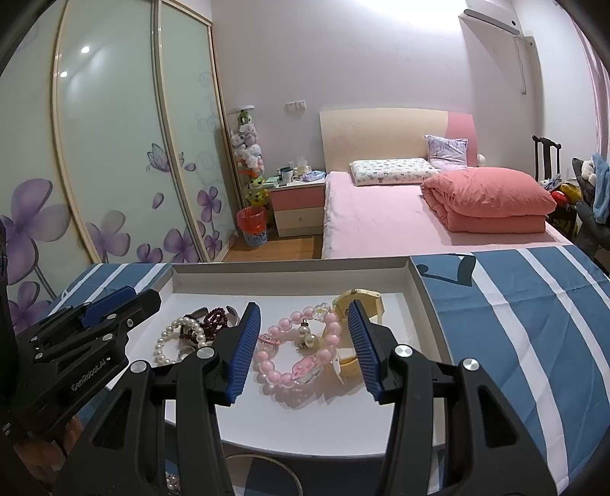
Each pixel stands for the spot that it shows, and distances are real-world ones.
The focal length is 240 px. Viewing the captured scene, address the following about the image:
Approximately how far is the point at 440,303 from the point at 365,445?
0.171m

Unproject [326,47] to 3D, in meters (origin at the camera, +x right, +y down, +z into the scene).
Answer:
(0.196, -1.762, 1.502)

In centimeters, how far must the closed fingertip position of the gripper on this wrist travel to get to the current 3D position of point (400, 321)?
13.3

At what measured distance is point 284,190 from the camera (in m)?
1.869

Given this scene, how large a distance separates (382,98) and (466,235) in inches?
58.25

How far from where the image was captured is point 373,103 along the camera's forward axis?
5.646 ft

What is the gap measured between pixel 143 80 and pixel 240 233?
164.2cm

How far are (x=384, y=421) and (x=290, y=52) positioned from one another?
2.353 m

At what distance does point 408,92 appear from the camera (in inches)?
63.40

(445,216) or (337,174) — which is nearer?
(445,216)

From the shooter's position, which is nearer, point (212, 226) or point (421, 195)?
point (421, 195)

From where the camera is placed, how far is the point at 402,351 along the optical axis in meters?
0.073

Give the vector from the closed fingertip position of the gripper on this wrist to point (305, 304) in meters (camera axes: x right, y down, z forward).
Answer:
(0.000, 0.027, 0.130)

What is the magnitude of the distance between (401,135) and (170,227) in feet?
6.357

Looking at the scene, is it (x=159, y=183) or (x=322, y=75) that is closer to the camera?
(x=159, y=183)

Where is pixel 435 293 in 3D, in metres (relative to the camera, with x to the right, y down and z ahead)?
(0.152, 0.053, 0.239)

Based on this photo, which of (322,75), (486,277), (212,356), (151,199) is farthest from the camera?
(322,75)

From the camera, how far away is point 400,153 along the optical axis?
1821 millimetres

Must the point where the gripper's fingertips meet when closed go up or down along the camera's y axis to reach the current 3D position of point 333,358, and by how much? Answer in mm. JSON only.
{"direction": "down", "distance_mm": 48}

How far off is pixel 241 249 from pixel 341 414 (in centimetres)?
194.2

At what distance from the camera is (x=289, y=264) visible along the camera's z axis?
28.1 centimetres

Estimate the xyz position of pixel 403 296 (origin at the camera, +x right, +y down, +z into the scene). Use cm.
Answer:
(11.0, 5.4, 24.4)

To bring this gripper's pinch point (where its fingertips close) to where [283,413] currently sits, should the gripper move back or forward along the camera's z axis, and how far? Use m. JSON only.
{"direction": "forward", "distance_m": 0.020}

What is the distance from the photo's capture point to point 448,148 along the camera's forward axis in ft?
5.316

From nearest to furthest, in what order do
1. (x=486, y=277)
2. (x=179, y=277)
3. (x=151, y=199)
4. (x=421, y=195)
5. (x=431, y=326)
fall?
(x=431, y=326)
(x=486, y=277)
(x=179, y=277)
(x=151, y=199)
(x=421, y=195)

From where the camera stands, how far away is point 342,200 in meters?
1.422

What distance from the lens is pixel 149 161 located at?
42.78 inches
